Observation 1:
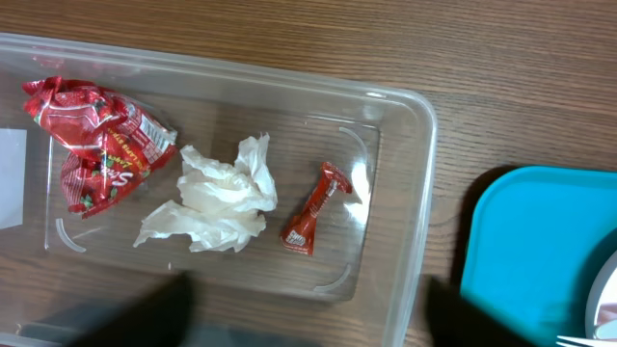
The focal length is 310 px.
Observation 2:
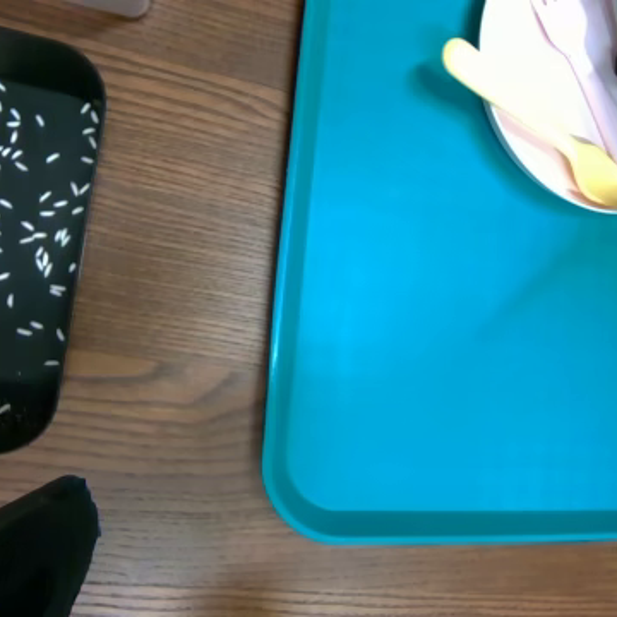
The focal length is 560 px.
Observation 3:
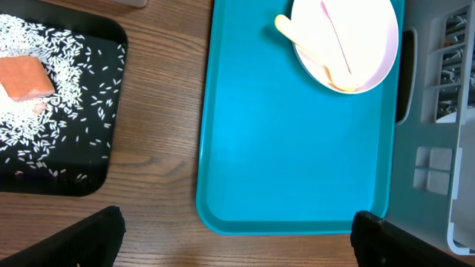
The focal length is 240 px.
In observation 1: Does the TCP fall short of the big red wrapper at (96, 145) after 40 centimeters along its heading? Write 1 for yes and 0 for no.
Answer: 0
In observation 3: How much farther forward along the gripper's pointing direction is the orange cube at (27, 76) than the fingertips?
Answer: 17.1 centimeters.
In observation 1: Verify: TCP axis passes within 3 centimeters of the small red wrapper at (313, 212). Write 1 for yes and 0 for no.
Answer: 0
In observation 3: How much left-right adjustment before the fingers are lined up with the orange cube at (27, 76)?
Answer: Left 21.3 centimeters.
